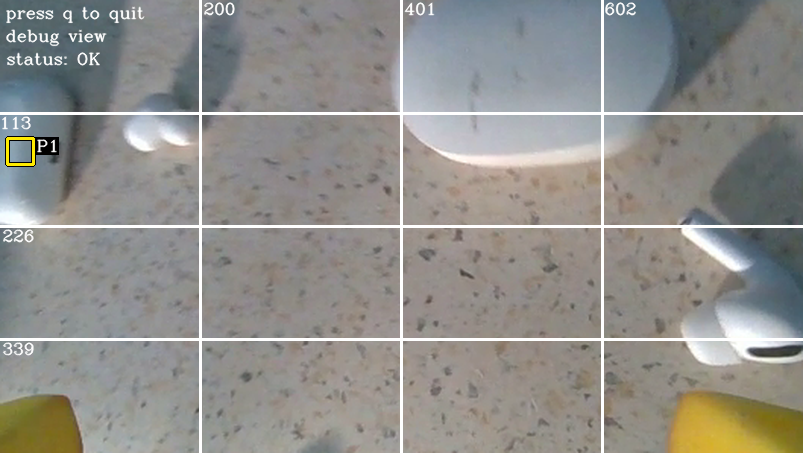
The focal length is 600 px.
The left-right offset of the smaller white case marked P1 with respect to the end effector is 0.131 m left.
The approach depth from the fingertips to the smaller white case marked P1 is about 0.138 m.
